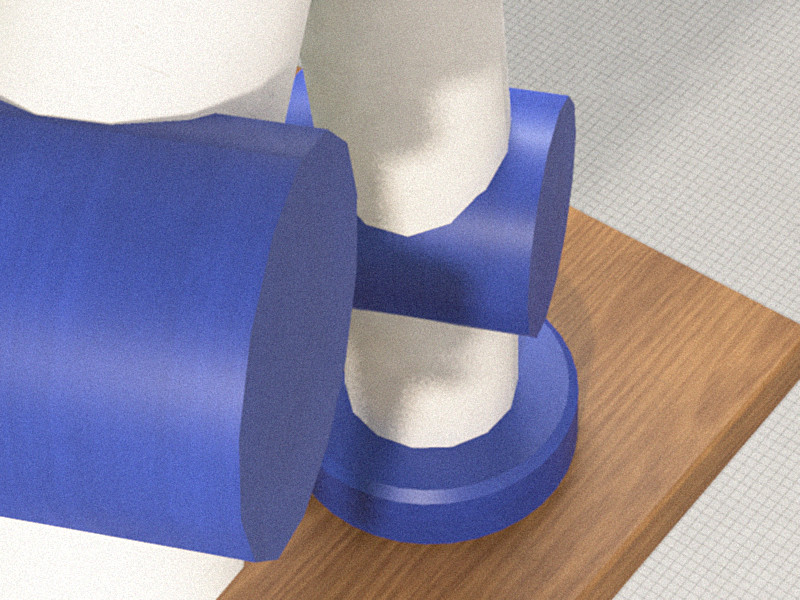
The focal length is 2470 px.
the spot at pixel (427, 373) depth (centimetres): 96.9
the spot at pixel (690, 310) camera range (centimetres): 109.4
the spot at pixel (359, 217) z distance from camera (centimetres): 90.5
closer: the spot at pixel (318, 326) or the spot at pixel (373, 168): spot at pixel (318, 326)
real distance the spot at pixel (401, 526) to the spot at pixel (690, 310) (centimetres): 18.0
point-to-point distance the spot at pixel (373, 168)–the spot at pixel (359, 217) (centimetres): 3.9
